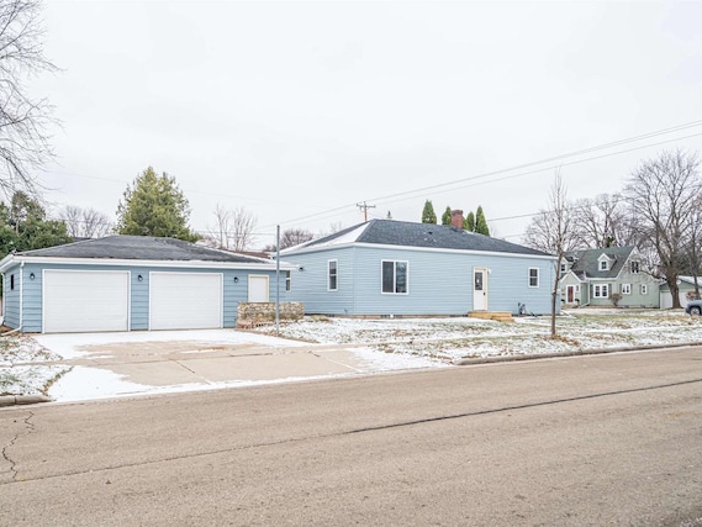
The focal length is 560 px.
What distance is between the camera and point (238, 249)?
57950 mm

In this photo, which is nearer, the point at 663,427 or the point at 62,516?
the point at 62,516

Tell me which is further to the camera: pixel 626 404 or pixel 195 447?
pixel 626 404

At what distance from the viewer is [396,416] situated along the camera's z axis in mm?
7036

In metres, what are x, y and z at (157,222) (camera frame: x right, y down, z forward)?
(-14.49, -3.04, 41.23)

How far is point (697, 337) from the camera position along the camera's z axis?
61.5 feet

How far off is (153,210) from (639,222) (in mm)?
43046

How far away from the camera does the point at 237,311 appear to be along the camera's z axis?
68.8 feet

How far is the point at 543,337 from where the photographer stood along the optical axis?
17060mm

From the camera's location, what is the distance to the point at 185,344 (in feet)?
47.8

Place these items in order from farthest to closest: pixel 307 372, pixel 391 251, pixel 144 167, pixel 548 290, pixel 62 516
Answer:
pixel 144 167 > pixel 548 290 > pixel 391 251 > pixel 307 372 > pixel 62 516

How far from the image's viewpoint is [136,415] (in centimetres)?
708

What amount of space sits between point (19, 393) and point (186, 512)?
574 centimetres

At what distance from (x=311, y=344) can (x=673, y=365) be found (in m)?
8.30

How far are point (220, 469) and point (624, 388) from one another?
23.1 ft

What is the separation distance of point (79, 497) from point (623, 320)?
27.2 meters

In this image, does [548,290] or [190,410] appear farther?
[548,290]

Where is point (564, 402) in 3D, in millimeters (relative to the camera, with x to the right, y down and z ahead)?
(2987, 1954, 7911)

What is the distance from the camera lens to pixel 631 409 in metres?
7.48

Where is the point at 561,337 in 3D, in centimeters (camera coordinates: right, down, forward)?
(632, 222, 1693)

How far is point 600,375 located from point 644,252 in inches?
2174

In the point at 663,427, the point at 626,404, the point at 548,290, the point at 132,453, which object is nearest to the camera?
the point at 132,453

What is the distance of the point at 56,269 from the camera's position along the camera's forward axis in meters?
18.1
